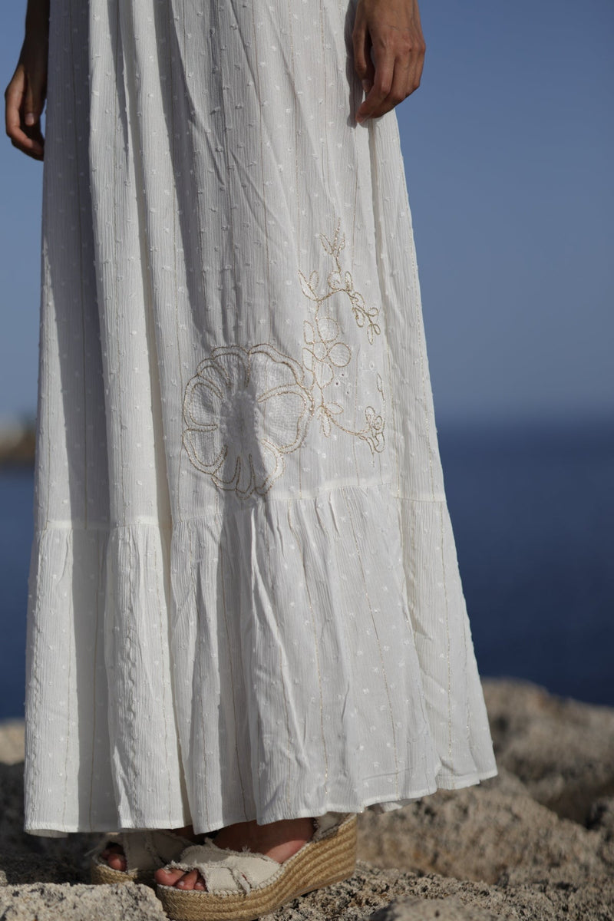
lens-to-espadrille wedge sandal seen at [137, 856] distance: 1.42 m
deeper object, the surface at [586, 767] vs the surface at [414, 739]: The surface at [586, 767]
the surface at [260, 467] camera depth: 1.35 m
